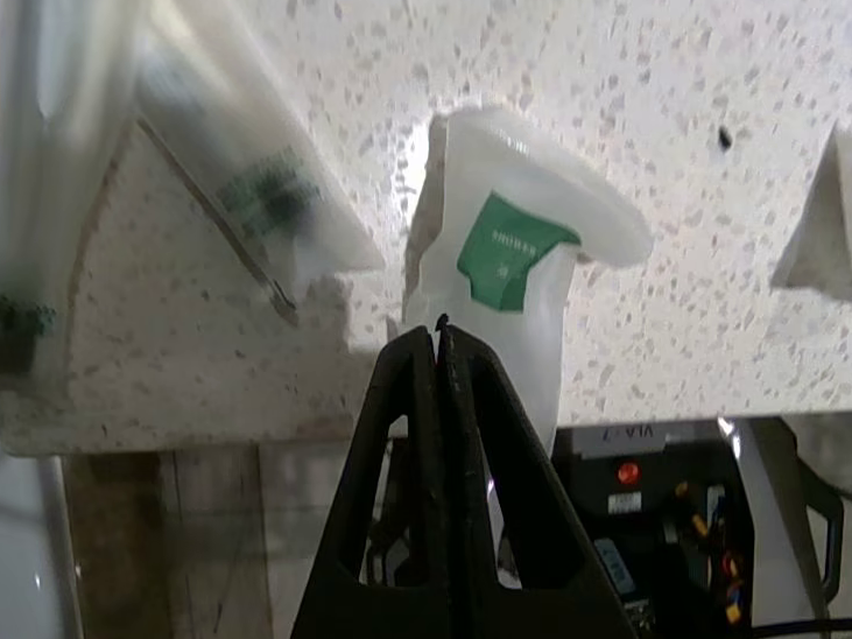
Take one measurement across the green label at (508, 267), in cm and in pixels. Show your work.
Actual span ≈ 2.5 cm
Endpoints: (489, 306), (534, 217)
Apparent span = √((534 − 489)² + (306 − 217)²) = 100 px
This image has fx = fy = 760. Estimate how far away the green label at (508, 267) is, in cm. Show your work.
Distance from the camera = focal length × actual span ÷ apparent span = 760 × 2.5 ÷ 100 = 19.0 cm
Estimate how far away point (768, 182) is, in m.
0.230
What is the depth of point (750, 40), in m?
0.220
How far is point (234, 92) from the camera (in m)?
0.207
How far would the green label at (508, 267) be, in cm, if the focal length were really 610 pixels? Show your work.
Distance from the camera = focal length × actual span ÷ apparent span = 610 × 2.5 ÷ 100 = 15.2 cm
